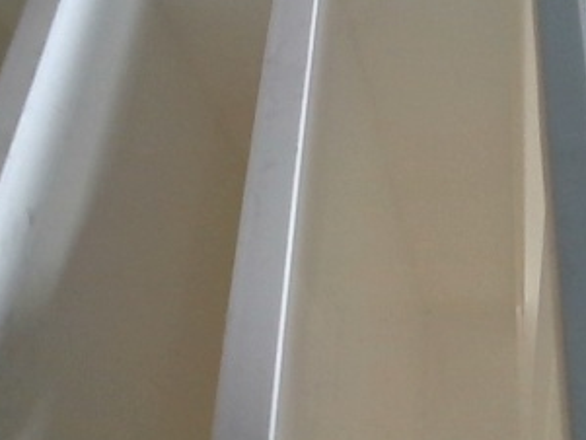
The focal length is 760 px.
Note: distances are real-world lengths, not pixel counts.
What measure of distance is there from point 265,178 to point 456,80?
86mm

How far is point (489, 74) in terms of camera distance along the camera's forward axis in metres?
0.228

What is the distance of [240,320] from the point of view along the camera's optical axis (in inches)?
6.13

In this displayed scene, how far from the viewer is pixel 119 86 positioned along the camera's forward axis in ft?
0.716

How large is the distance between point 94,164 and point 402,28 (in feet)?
0.323

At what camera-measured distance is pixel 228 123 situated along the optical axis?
0.251 metres

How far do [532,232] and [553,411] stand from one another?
45 millimetres

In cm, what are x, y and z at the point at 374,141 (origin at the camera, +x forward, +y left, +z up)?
(23.4, -2.5, 2.4)

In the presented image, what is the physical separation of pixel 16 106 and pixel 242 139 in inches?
3.39

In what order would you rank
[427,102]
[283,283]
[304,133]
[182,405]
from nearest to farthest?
1. [283,283]
2. [304,133]
3. [182,405]
4. [427,102]

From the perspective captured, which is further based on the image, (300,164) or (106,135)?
(106,135)

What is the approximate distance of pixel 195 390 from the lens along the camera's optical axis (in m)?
0.211

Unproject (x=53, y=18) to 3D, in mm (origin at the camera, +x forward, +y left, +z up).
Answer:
(194, 62, 52)

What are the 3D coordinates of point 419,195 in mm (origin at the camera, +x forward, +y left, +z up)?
(242, -40, 8)

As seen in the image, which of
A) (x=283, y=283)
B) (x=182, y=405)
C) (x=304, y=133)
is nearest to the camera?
(x=283, y=283)

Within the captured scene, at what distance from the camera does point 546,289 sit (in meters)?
0.146

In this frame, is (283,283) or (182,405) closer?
(283,283)

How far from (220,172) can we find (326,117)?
52mm

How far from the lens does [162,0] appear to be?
0.786ft

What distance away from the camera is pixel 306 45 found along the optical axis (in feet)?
0.618

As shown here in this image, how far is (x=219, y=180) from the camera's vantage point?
0.793 feet

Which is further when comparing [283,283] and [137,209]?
[137,209]

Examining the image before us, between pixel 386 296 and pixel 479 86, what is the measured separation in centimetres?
7.0
